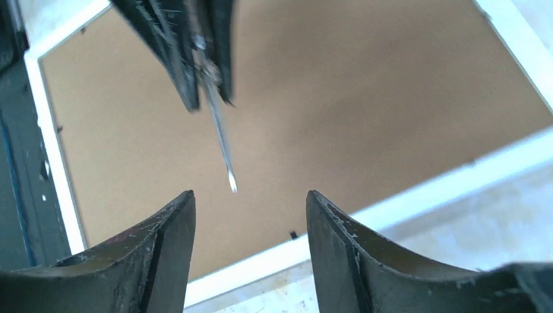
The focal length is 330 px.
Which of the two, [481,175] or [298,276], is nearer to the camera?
[481,175]

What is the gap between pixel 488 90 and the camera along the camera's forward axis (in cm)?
24.3

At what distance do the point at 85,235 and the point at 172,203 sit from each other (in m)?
0.27

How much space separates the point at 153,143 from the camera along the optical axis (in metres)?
0.32

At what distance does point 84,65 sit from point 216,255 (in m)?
0.26

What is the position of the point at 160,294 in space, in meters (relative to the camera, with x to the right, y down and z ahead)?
(-0.033, 0.039, 0.092)

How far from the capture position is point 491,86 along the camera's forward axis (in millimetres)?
243

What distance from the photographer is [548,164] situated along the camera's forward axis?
0.794 feet

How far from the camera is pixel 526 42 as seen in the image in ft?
0.79

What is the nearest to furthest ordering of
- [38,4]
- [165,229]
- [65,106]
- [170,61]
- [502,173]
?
[165,229] < [170,61] < [502,173] < [65,106] < [38,4]

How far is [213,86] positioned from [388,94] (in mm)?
151

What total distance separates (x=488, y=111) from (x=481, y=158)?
0.04 m

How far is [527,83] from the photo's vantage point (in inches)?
9.37

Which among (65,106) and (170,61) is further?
(65,106)

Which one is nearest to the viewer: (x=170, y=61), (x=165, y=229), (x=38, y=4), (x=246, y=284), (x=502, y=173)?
(x=165, y=229)

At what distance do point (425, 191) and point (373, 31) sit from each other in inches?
5.31

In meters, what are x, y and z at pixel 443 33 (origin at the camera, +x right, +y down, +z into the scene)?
(0.128, -0.095, 0.257)

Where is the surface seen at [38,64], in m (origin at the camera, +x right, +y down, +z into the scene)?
(-0.288, -0.111, 0.377)

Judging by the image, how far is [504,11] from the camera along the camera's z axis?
247mm

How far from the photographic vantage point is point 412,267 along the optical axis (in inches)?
2.79

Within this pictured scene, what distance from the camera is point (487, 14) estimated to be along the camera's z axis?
0.25 m

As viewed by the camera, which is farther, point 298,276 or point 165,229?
point 298,276

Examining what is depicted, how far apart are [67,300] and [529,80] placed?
11.55 inches
